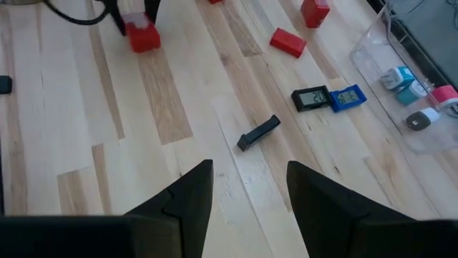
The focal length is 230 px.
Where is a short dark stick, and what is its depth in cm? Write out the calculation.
Pixel: (257, 132)
Endpoints: (238, 146), (276, 117)
Apparent size = √((276 − 238)² + (146 − 117)²) = 48 px
Real size ≈ 6.9 cm
Depth = focal length × real size / apparent size = 230 × 6.9 / 48 = 33.1 cm
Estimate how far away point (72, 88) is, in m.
0.337
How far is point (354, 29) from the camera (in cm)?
49.6
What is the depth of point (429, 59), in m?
0.473
